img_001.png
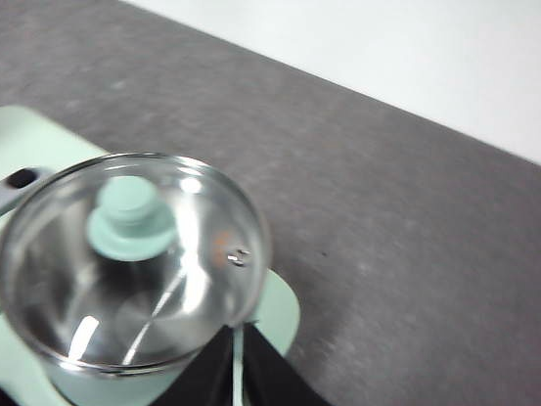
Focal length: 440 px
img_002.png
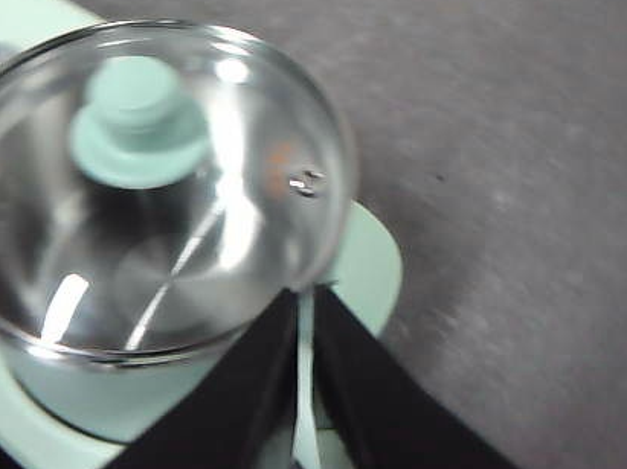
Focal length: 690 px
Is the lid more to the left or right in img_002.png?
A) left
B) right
A
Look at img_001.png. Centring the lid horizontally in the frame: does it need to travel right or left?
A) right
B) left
A
